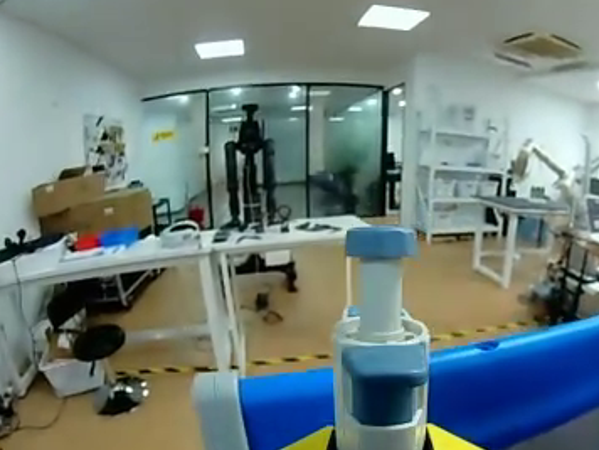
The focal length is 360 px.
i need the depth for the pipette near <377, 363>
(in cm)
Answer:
7.7 cm.
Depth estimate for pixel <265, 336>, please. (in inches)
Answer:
89.1 in.
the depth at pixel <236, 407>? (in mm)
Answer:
140 mm.
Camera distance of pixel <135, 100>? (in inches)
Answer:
195.6 in.
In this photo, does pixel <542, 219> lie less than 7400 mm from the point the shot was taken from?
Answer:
Yes.
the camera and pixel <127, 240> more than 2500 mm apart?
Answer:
No.
